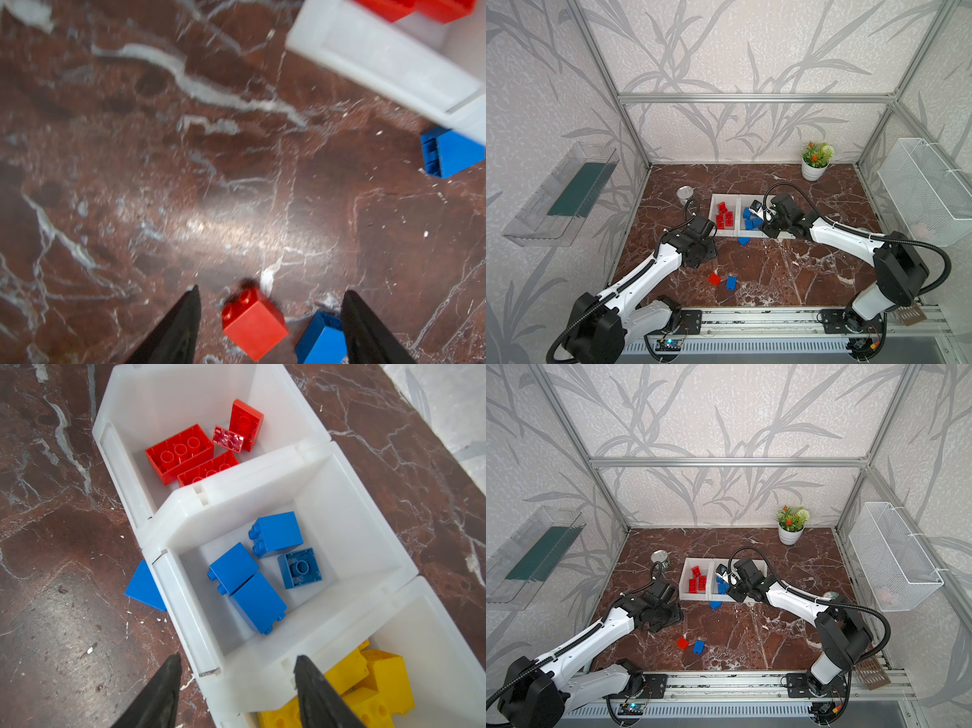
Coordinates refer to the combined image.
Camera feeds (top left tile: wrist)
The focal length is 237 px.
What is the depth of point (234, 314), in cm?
16.4
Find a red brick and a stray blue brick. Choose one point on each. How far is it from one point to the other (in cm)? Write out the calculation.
Red brick: at (254, 323), depth ≈ 16.4 cm
Stray blue brick: at (452, 152), depth ≈ 16.9 cm
Gap in the image plane ≈ 18.0 cm
Depth gap = 16.9 − 16.4 = 0.5 cm
Straight-line distance = √(gap in the image plane² + depth gap²) = √(18.0² + 0.5²) = 18.0 cm
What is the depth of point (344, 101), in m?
0.161
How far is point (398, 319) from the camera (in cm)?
21.6
